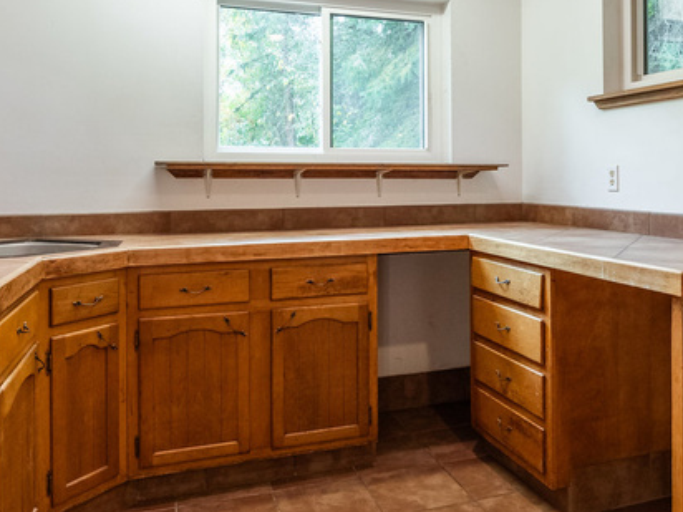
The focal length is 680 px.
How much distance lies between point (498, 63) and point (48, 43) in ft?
6.94

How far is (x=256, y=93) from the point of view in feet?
10.4

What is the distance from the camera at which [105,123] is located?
2.95 meters

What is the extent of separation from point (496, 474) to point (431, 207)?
128 cm

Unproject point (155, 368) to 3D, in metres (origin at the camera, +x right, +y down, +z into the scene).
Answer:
(-0.63, 0.37, 2.50)

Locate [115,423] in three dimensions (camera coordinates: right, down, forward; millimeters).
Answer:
(-743, 541, 2464)

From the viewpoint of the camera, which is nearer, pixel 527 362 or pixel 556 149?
pixel 527 362

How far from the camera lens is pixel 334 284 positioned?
2637 mm

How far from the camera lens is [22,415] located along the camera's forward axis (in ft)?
6.55

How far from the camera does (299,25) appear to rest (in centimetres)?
320

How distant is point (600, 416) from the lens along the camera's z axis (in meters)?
2.33

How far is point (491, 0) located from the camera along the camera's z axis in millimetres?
3353

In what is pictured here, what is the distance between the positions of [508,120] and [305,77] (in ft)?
3.57

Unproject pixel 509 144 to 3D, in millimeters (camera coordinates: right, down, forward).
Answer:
(907, -603, 3465)

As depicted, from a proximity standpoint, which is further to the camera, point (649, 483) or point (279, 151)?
point (279, 151)

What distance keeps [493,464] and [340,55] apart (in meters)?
1.98

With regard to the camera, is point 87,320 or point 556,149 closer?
point 87,320

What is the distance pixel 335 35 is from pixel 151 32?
0.86 m

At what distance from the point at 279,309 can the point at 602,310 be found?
3.79 ft

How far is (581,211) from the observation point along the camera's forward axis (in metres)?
2.98

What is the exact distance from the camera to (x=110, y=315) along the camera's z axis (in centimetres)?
240
